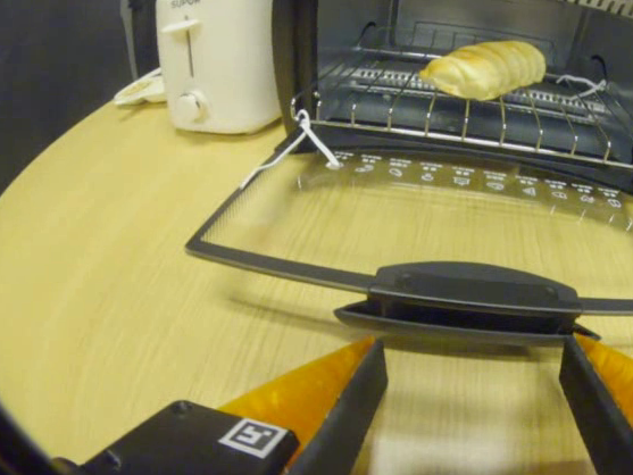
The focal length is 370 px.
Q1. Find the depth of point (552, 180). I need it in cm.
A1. Around 21.7cm

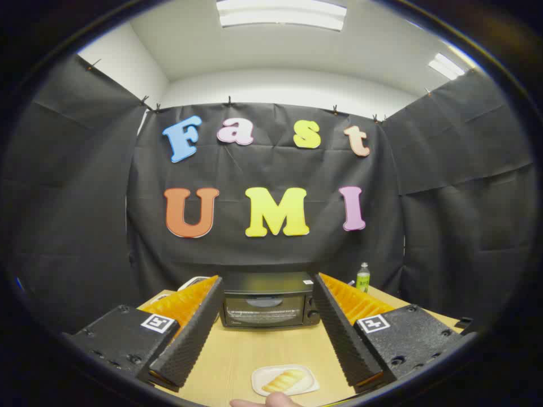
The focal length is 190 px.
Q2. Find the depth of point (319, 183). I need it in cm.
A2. Around 107.1cm

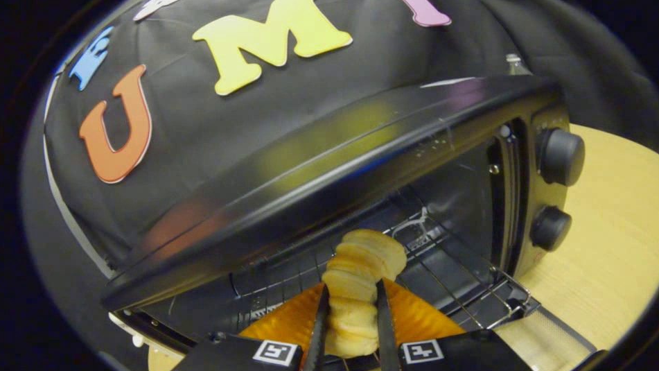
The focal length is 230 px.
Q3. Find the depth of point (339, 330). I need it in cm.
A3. Around 10.1cm

